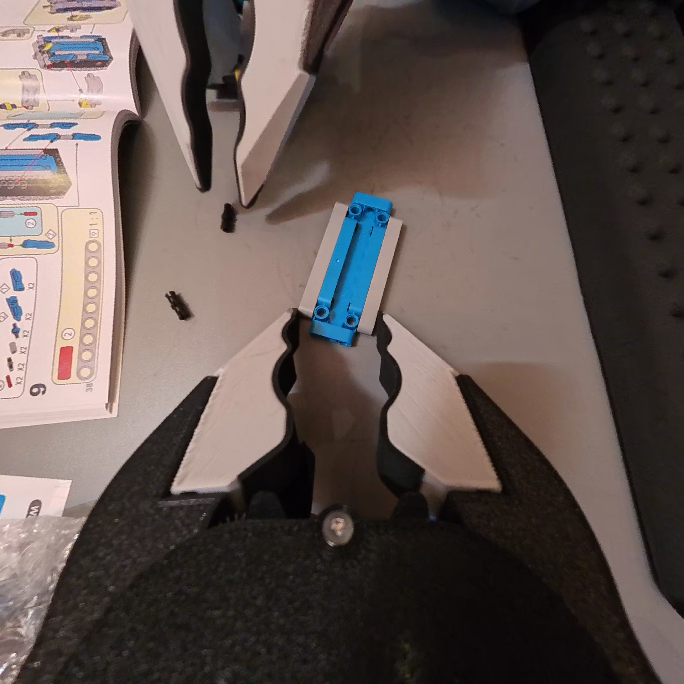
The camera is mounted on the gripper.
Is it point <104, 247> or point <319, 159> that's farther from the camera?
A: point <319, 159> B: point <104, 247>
A
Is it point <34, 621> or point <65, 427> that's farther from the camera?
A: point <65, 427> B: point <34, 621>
A
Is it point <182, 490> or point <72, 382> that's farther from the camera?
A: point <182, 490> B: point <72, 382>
B
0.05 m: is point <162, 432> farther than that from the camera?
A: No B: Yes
B
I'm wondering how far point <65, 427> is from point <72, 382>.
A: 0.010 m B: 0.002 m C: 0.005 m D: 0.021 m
D
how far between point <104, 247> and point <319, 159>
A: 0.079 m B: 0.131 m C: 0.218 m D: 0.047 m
B
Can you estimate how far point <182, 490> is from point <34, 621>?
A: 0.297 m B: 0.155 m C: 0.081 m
C
